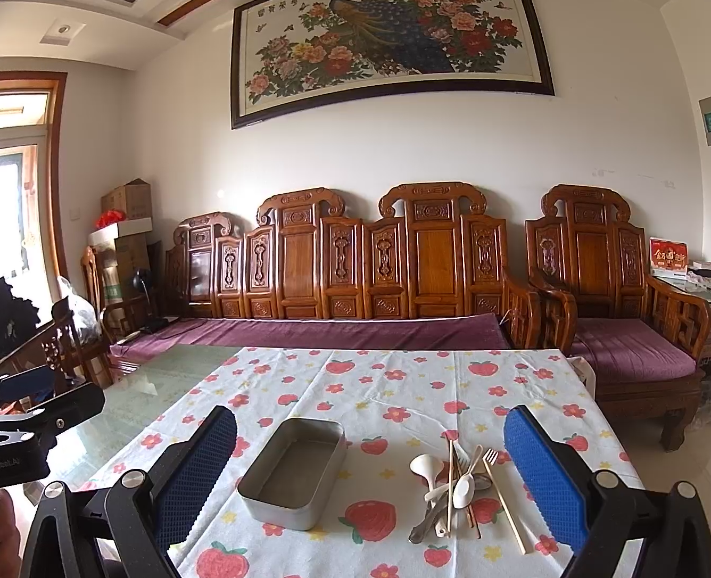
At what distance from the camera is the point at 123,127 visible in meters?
1.958

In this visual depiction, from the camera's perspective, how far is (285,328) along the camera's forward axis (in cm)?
152.9

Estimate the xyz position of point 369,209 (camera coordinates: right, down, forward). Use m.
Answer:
(0.067, -0.404, 1.643)

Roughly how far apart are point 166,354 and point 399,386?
0.871 meters

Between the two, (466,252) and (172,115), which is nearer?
(466,252)

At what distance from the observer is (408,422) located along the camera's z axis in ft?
1.957

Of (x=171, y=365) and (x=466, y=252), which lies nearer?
(x=171, y=365)

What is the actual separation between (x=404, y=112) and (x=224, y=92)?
45.01 inches

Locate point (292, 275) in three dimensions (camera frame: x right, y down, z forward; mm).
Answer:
(-333, -74, 1716)

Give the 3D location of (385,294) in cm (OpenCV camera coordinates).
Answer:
(14.4, 2.6, 157.3)

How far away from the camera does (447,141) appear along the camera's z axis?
1.457 m

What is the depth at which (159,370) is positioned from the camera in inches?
36.55

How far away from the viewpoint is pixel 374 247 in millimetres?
1594

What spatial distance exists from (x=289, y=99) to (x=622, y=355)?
1.972m

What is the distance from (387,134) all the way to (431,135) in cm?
21.8

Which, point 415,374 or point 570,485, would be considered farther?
point 415,374

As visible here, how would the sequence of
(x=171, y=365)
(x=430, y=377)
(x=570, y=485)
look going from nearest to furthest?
(x=570, y=485)
(x=430, y=377)
(x=171, y=365)

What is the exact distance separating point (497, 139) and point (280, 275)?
1323 mm

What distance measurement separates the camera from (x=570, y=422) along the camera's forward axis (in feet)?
1.644

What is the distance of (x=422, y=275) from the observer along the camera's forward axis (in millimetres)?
1525

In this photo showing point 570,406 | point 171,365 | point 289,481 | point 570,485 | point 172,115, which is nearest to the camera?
point 570,485

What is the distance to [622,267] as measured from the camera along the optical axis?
3.995 ft

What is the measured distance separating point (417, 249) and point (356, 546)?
1342 mm
